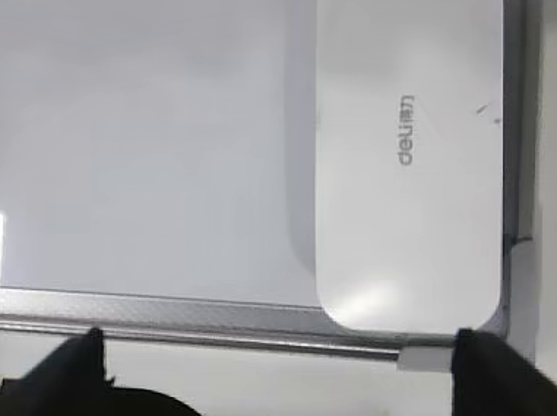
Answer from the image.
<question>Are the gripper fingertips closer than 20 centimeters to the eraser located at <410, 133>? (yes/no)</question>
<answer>yes</answer>
